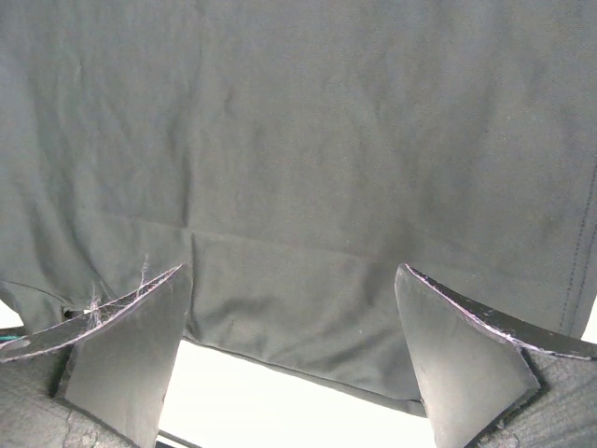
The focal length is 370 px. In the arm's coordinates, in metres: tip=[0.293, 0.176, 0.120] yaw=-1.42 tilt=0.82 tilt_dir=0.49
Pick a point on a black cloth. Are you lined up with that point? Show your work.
Black cloth: at (293, 148)
Going straight down, the gripper lands at: (346, 239)
Gap right in the image ≈ -0.037 m
Gap up in the image ≈ 0.062 m
Image right, in the arm's axes = (cos(yaw), sin(yaw)) = (cos(-1.42), sin(-1.42)) = (0.150, -0.989)
Image up, in the arm's axes = (-sin(yaw), cos(yaw)) = (0.989, 0.150)
Move = gap right × image right + gap up × image up = -0.037 × (0.150, -0.989) + 0.062 × (0.989, 0.150) = (0.056, 0.046) m
Target = tip + move = (0.293, 0.176) + (0.056, 0.046) = (0.349, 0.222) m
Length of the move = √(0.056² + 0.046²) = 0.072 m
Lined up (within 0.02 m)? 0.072 ≥ 0.02, so no
